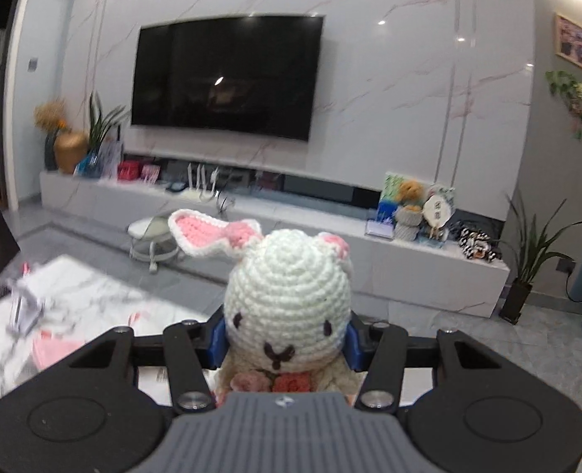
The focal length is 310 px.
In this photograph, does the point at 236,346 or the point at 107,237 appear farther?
the point at 107,237

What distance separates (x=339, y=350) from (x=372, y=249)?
1449 mm

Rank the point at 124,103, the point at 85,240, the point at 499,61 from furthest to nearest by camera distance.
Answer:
the point at 124,103 → the point at 85,240 → the point at 499,61

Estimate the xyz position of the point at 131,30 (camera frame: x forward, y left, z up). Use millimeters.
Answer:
(1670, 1147, 1489)

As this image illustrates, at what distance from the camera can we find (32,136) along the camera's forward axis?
6.409ft

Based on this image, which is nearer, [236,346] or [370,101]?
[236,346]

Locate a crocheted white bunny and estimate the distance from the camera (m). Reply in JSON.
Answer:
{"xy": [288, 289], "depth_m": 0.093}

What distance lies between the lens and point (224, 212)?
164.4cm

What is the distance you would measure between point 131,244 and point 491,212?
6.700 feet

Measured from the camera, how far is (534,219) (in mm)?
1324

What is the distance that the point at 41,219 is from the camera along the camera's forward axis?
1.89 metres

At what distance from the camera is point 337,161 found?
5.449 ft

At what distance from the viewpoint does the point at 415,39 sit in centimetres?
131.4

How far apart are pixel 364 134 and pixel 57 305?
1540mm

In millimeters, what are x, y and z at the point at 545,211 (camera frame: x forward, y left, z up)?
(1387, -1509, 148)

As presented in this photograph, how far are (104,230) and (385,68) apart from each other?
201.8 centimetres

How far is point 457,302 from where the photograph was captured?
4.782 ft

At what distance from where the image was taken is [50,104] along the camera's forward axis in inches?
72.63
